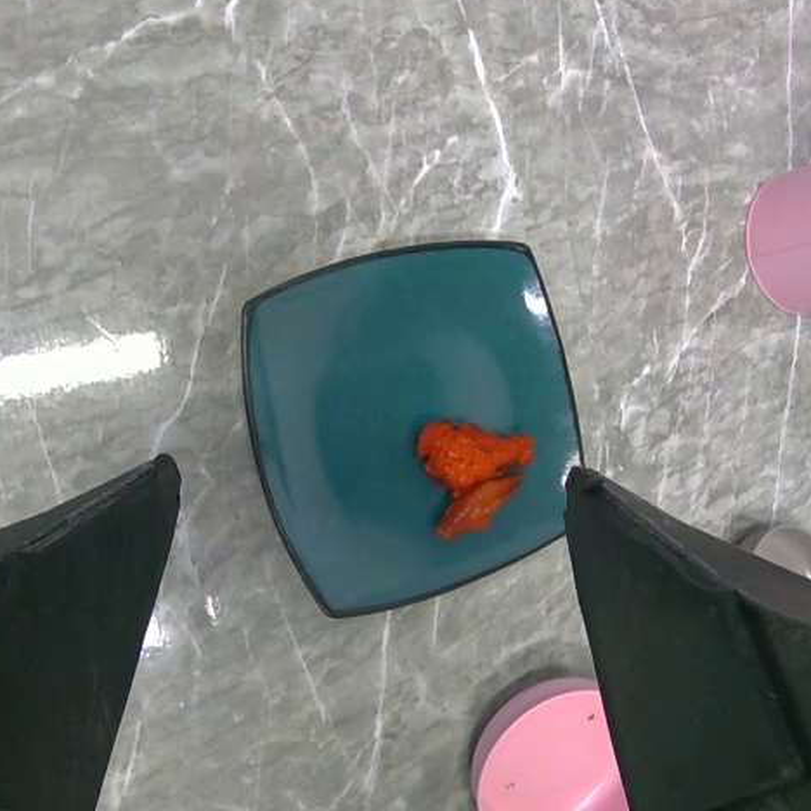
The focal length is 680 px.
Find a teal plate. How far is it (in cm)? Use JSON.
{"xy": [373, 347], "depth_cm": 36.1}
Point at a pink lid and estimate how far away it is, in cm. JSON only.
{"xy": [543, 751], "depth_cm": 41.0}
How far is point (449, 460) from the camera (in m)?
0.356
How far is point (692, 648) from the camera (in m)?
0.086
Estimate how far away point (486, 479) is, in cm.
37.3
